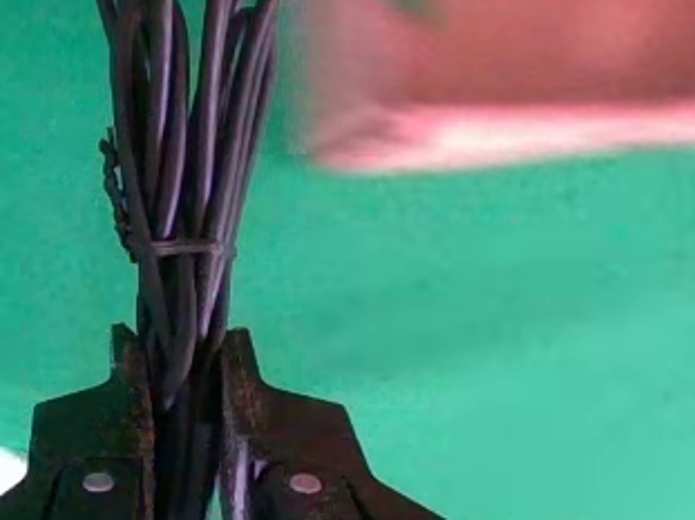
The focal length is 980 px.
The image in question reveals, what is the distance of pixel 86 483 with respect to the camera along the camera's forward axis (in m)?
0.106

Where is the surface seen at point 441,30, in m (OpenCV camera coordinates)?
(0.024, -0.064, 0.292)

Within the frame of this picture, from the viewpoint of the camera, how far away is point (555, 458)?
30.0 centimetres

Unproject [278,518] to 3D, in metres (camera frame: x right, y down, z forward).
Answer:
(-0.008, 0.028, 0.105)

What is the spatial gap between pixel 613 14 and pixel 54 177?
0.177 meters

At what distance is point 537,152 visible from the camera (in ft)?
1.009

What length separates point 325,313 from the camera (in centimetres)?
27.1

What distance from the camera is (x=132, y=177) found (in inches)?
5.34

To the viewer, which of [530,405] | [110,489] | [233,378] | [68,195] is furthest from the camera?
[530,405]

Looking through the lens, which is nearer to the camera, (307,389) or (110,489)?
(110,489)

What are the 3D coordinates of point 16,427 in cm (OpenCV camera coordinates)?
(-8.1, 4.1, 22.8)

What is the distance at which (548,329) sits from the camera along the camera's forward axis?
304 millimetres

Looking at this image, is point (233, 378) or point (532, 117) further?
point (532, 117)

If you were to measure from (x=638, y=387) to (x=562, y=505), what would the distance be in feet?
0.144

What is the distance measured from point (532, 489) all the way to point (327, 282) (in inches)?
3.42

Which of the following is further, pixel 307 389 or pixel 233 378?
pixel 307 389

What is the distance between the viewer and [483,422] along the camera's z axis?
0.290m

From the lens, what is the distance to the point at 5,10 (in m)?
0.237

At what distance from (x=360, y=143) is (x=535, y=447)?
0.333 feet

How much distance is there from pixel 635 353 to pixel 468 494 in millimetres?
71

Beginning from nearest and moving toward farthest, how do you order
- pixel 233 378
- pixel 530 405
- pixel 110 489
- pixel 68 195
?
pixel 110 489 < pixel 233 378 < pixel 68 195 < pixel 530 405

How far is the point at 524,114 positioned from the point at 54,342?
5.95 inches

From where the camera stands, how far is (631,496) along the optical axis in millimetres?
312
